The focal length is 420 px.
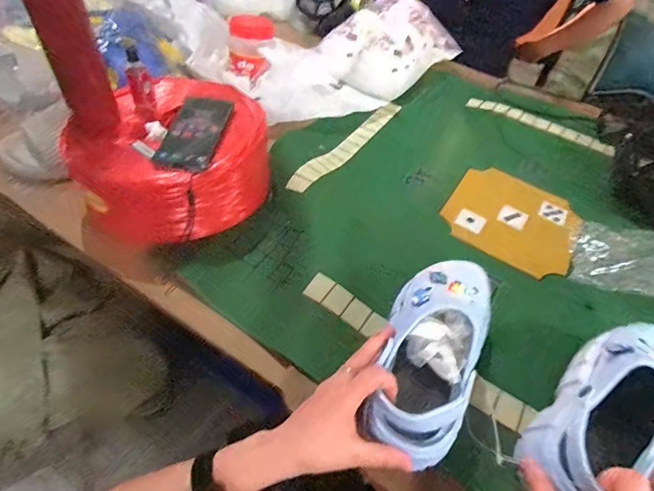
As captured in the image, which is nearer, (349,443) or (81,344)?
(349,443)

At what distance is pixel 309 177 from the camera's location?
727mm

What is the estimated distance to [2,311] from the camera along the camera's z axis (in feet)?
3.105

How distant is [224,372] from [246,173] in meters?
0.710

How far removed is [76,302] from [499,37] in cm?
135.3

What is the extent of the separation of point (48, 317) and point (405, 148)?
889 mm

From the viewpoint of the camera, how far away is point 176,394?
1.149m

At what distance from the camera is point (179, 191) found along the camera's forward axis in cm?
58.9

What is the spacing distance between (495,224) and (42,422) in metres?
1.161

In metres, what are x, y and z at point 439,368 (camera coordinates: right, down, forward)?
(0.117, 0.127, 0.437)

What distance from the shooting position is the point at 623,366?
43.0 centimetres

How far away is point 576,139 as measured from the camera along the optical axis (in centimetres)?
93.0

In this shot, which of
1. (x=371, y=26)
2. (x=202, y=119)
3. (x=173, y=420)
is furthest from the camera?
(x=173, y=420)

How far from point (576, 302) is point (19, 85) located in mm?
904

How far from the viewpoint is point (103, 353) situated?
1.044m

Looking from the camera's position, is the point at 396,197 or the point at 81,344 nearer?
the point at 396,197

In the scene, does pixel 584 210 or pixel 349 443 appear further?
pixel 584 210

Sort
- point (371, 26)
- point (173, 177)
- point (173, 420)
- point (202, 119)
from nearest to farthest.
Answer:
point (173, 177), point (202, 119), point (371, 26), point (173, 420)

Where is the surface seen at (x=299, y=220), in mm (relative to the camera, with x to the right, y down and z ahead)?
(-44, -40, 676)

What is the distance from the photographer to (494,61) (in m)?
1.277

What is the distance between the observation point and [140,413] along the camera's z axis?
44.48 inches

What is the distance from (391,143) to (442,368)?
0.538 meters

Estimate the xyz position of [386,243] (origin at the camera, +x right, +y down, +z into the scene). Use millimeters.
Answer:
(94, -4, 659)
